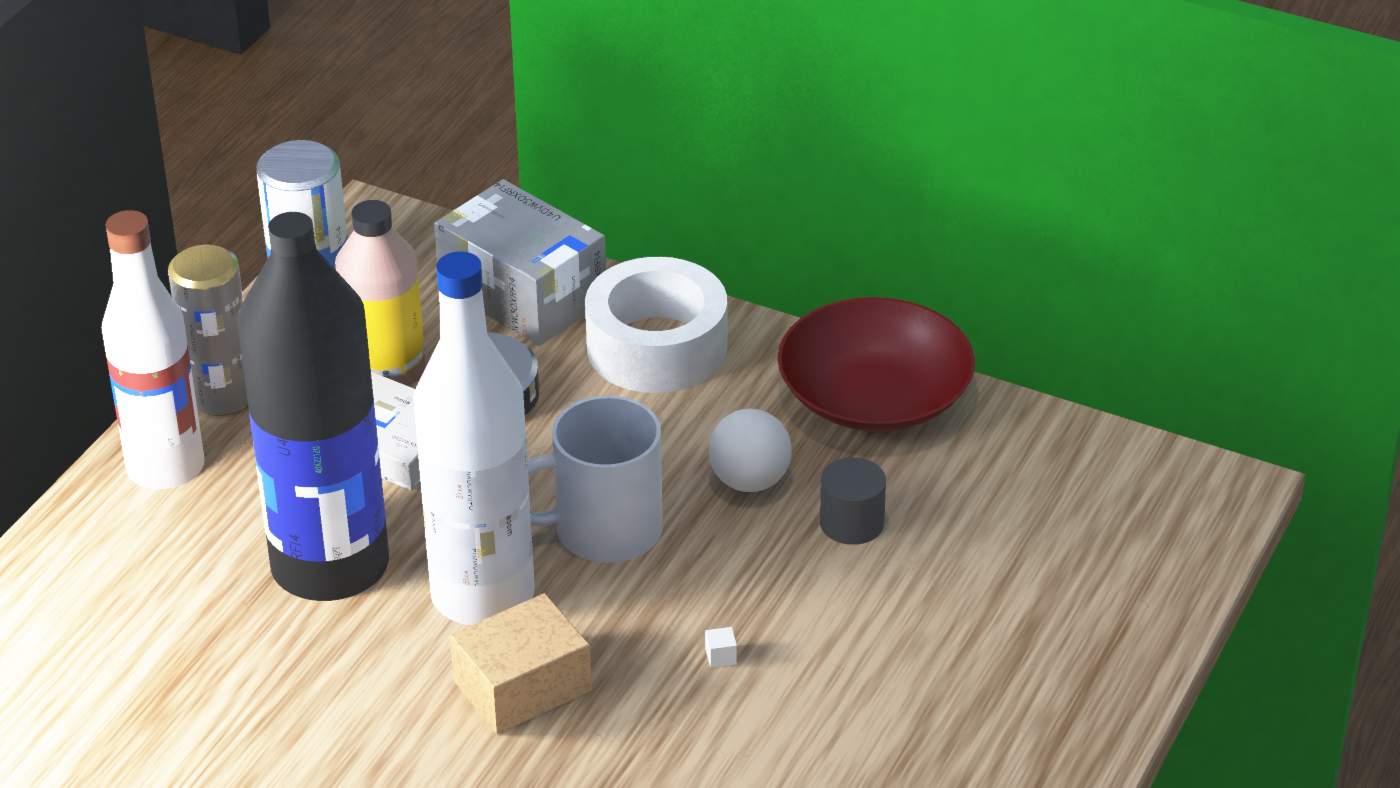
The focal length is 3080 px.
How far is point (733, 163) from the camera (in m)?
2.83
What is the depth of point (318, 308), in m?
2.09
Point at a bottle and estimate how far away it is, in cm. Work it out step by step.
Position in the image: (472, 459)
Edges: (417, 442), (525, 432)
Apparent size = √((525 - 417)² + (442 - 432)²) = 108 px
Actual size ≈ 7.5 cm
Depth = focal length · actual size / apparent size = 3080 · 7.5 / 108 = 213.9 cm
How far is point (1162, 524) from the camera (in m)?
2.30
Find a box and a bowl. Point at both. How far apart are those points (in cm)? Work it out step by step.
Box: at (525, 258), depth ≈ 244.4 cm
Bowl: at (876, 363), depth ≈ 244.1 cm
Gap across the image ≈ 29.0 cm
Depth gap = 244.4 - 244.1 = 0.3 cm
Distance = √(gap across the image² + depth gap²) = √(29.0² + 0.3²) = 29.0 cm
